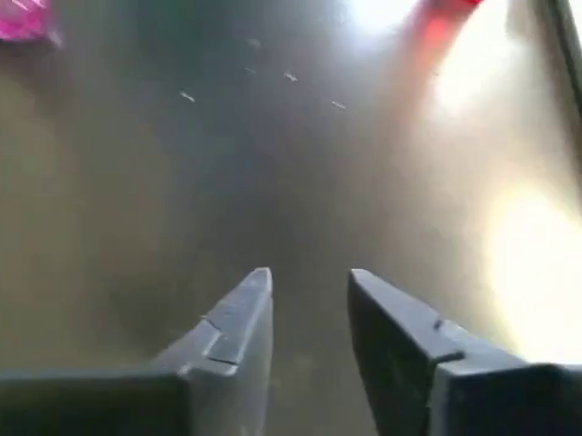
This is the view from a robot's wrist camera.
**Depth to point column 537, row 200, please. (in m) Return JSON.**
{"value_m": 0.380}

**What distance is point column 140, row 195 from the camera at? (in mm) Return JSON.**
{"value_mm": 255}

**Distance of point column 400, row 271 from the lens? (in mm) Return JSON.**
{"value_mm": 314}

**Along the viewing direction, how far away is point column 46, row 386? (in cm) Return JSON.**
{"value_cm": 3.4}

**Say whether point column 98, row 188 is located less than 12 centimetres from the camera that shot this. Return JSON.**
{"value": false}

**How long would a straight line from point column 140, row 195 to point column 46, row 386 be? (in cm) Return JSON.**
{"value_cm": 23.7}

